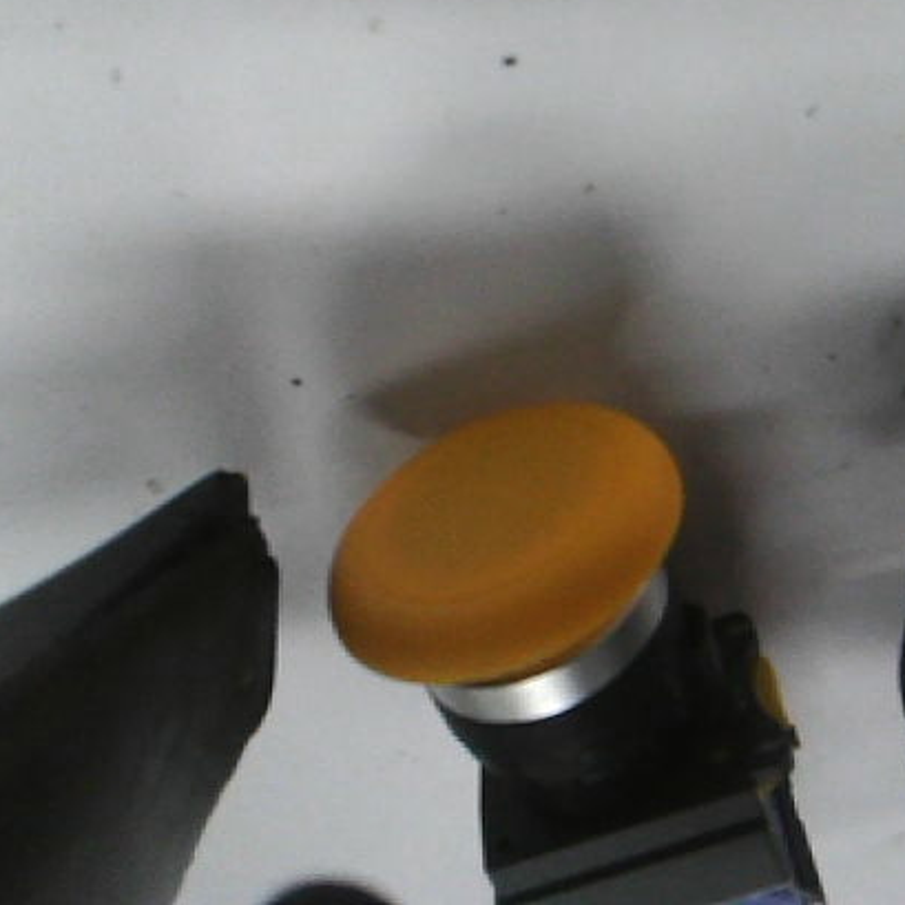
Checking: how far is the glossy yellow-capped button at 518,534 from my camera right now? Give it in millimeters. Answer in a sentence.
In this image, the depth of the glossy yellow-capped button at 518,534 is roughly 107 mm.
Would a ruler show the glossy yellow-capped button at 518,534 as wider than 60 mm? Reply YES or NO.
NO.
